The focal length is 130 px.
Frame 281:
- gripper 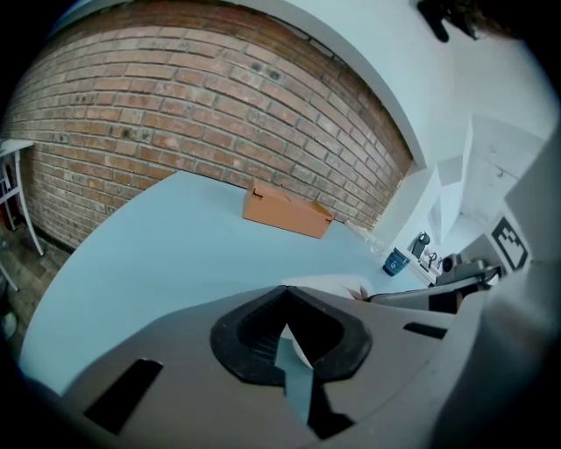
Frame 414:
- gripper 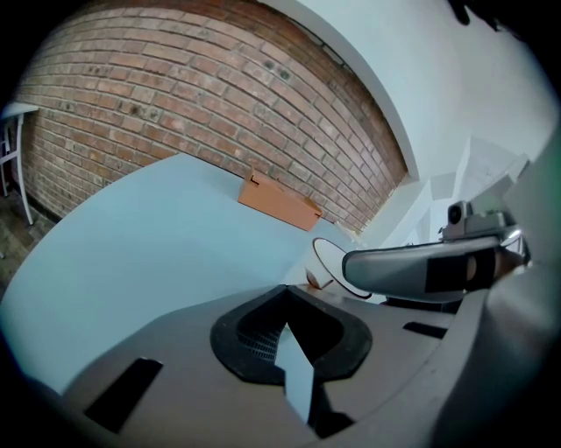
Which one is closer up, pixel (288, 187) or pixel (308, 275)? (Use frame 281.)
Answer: Pixel (308, 275).
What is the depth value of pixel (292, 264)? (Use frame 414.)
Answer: Its depth is about 237 mm.
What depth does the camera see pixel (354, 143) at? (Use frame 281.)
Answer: Somewhere near 524 mm.
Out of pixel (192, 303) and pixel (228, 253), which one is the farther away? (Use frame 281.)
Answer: Looks like pixel (228, 253).
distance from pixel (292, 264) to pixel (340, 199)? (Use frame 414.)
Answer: Somewhere around 623 mm.
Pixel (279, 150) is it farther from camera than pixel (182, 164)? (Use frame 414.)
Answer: Yep.
